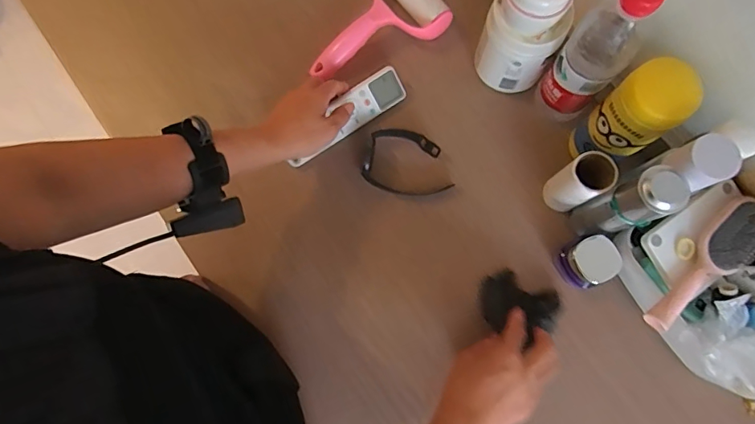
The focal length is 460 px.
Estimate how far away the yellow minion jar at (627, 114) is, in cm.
49.4
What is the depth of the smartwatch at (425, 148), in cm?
55.8
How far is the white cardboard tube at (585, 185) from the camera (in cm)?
51.4
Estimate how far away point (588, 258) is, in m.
0.498
